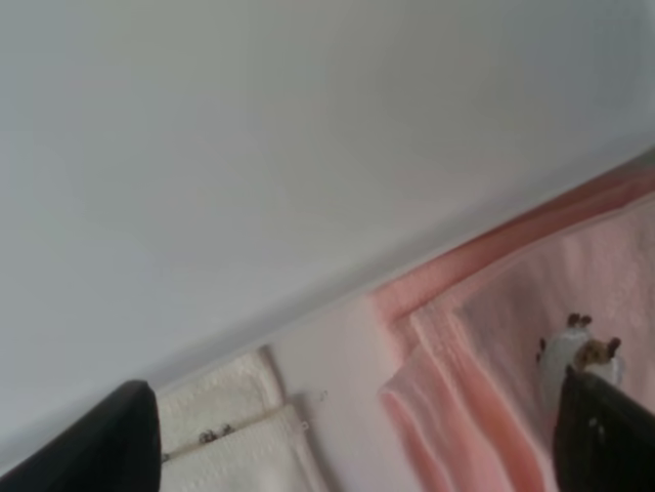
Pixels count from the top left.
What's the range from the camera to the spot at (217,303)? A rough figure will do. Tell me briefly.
The distance from the camera to the spot at (217,303) is 8 inches.
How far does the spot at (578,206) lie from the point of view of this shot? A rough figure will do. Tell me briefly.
The depth of the spot at (578,206) is 9 inches.
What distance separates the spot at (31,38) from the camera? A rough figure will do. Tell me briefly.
Relative to the camera, the spot at (31,38) sits at a depth of 7 inches.
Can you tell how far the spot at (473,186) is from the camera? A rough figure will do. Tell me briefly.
The spot at (473,186) has a depth from the camera of 9 inches.
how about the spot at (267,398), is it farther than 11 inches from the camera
no
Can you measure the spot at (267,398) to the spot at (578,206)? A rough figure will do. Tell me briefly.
distance from the spot at (267,398) to the spot at (578,206) is roughly 5 inches
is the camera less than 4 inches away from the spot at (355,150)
no
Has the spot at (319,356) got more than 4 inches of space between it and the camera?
yes
